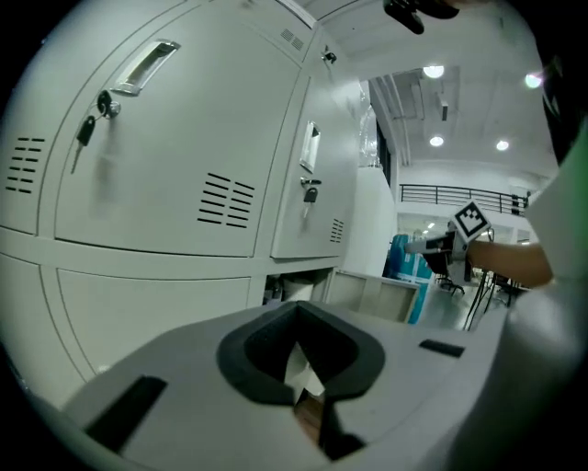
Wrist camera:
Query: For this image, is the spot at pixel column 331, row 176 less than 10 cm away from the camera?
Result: no
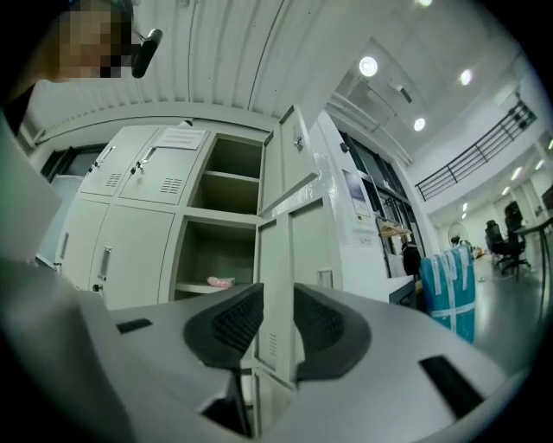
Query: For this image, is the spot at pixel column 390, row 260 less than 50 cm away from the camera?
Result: no
